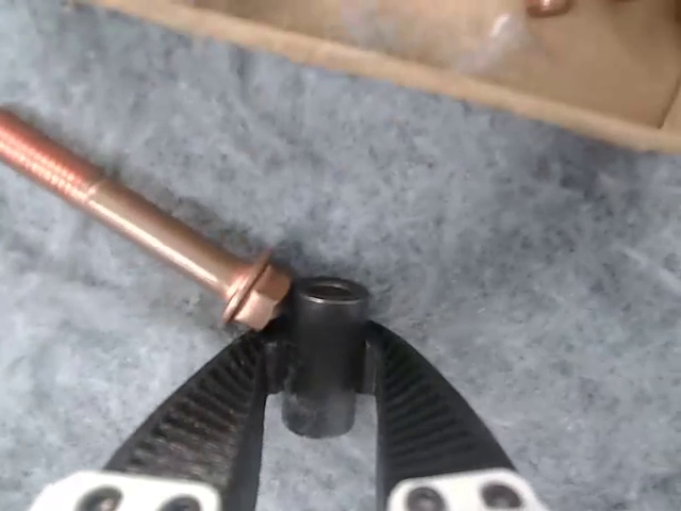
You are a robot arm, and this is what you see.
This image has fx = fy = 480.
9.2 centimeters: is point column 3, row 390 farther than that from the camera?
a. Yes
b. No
a
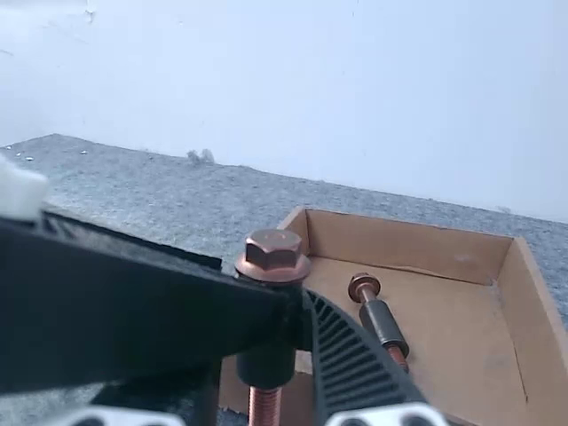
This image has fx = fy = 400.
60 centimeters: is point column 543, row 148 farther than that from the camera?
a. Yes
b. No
b
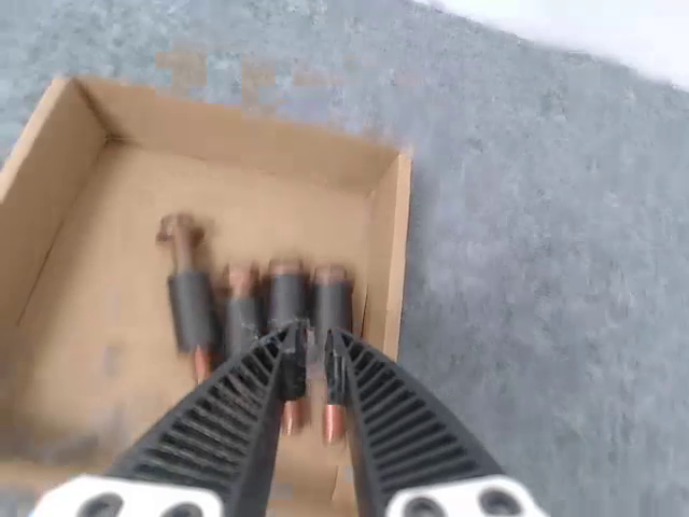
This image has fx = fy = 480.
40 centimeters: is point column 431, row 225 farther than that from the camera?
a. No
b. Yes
a
